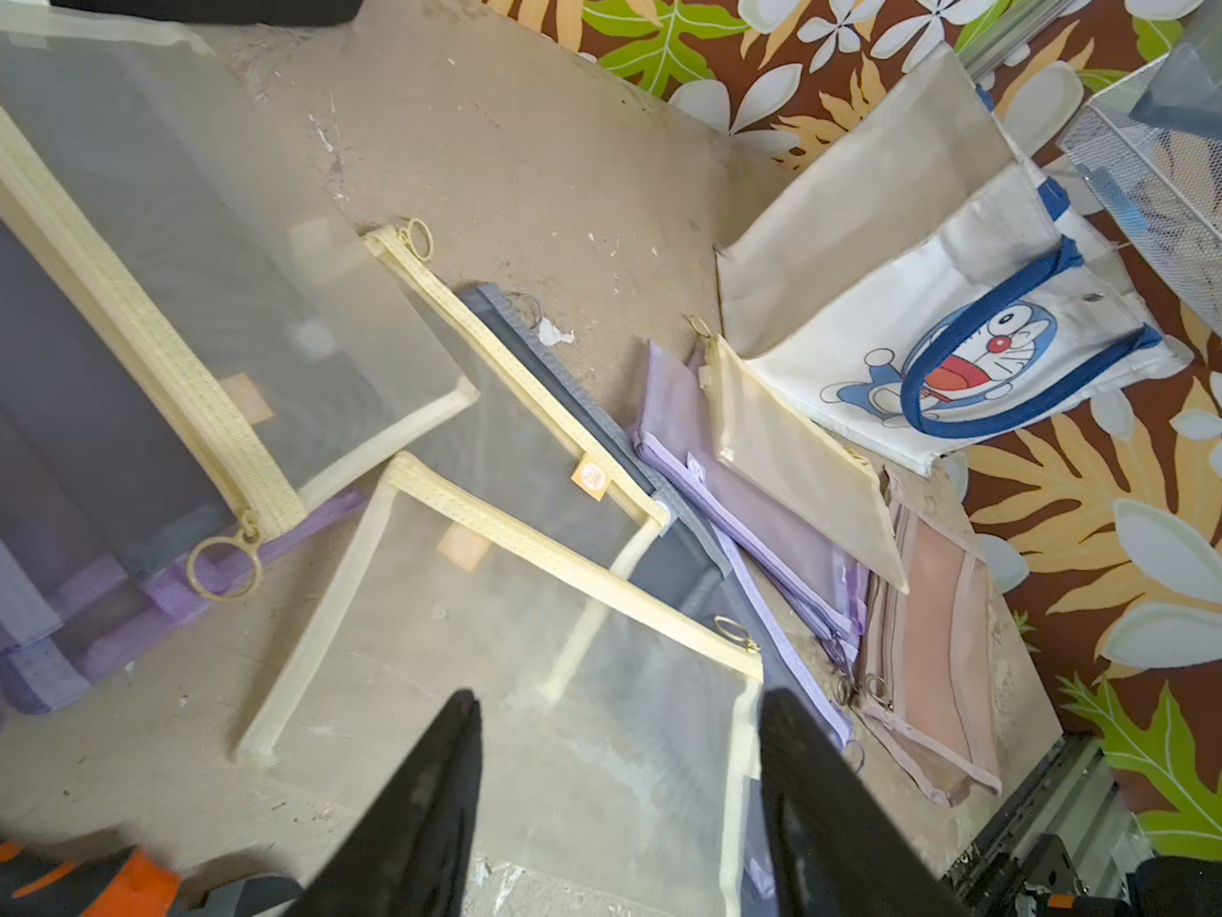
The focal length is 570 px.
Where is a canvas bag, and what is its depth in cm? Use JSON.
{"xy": [935, 316], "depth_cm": 43.6}
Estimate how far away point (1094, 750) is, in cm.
60.3
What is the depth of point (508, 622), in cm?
28.0
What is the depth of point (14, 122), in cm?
21.1
